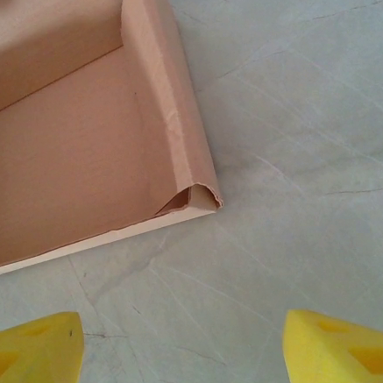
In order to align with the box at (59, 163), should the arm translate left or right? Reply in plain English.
Left, as far as I can tell.

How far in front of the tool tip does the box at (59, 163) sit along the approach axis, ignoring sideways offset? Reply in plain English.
Around 11.3 cm to go.

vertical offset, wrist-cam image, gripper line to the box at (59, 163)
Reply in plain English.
The box at (59, 163) is 0.5 cm up.

